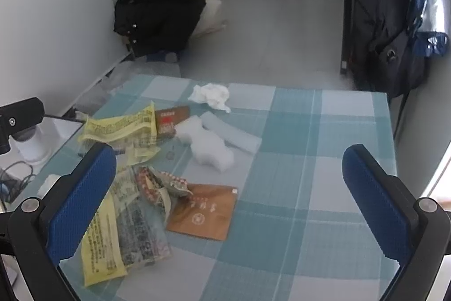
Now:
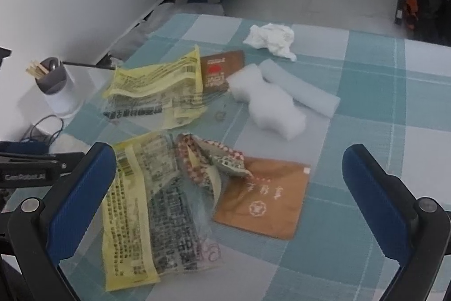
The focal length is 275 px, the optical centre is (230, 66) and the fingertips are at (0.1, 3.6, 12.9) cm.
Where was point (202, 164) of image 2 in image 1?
[156, 189]
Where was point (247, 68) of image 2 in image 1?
[190, 118]
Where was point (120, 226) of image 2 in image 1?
[95, 236]
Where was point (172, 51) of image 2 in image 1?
[133, 106]
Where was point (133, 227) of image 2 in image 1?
[105, 236]
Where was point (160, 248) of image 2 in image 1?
[127, 248]
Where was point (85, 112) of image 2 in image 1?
[62, 154]
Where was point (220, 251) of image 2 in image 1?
[171, 250]
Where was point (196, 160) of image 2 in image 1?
[152, 186]
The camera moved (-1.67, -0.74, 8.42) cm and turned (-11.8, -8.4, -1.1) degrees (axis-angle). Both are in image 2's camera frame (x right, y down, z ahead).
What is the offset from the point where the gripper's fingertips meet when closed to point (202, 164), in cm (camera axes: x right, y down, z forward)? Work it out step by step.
Same point in image 1: (156, 189)
Lens distortion: too large to triangulate
Estimated depth ≈ 21.2 cm
Right of the camera ≈ -2.3 cm
Down from the camera ≈ 8.0 cm
From the fingertips = (right, down, depth) − fingertips = (-2.3, 8.0, 21.2) − (0.1, 3.6, 12.9) = (-2.4, 4.4, 8.3) cm
Between the fingers? no
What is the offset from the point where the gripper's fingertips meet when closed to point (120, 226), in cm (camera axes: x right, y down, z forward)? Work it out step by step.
Same point in image 1: (95, 236)
Lens distortion: too large to triangulate
Estimated depth ≈ 18.2 cm
Right of the camera ≈ -8.9 cm
Down from the camera ≈ 13.0 cm
From the fingertips = (right, down, depth) − fingertips = (-8.9, 13.0, 18.2) − (0.1, 3.6, 12.9) = (-9.0, 9.4, 5.3) cm
Between the fingers? no
